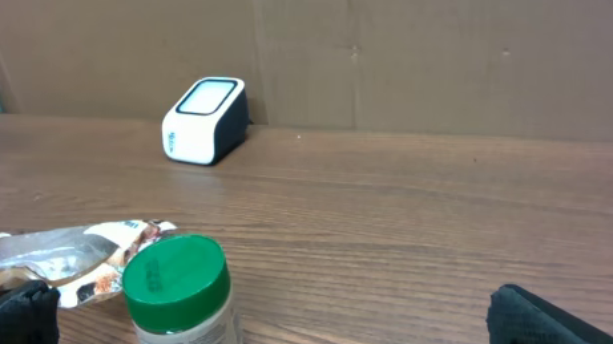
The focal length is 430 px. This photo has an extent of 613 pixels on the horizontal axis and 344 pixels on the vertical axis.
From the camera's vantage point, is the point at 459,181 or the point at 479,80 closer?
the point at 459,181

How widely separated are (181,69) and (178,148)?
0.640 ft

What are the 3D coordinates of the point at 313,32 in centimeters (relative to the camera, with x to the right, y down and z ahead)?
(0.9, -19.9, 60.5)

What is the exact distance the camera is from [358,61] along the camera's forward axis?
0.60 m

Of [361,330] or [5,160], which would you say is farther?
[5,160]

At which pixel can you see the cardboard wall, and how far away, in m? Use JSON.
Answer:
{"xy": [462, 17], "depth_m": 0.535}

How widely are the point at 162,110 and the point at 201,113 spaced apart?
0.756ft

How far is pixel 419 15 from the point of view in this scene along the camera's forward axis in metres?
0.55

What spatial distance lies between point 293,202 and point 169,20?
1.305ft

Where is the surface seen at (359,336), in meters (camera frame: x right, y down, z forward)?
(0.038, 0.119, 0.321)

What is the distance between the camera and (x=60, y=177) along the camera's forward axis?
597mm

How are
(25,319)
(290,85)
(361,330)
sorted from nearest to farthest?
(25,319)
(361,330)
(290,85)

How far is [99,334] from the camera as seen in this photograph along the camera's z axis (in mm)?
339

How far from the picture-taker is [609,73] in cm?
51.8

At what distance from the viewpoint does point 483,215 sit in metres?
0.44

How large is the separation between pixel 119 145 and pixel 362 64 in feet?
1.32

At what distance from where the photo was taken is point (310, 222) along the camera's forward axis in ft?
1.49

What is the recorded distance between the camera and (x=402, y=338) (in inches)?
12.52
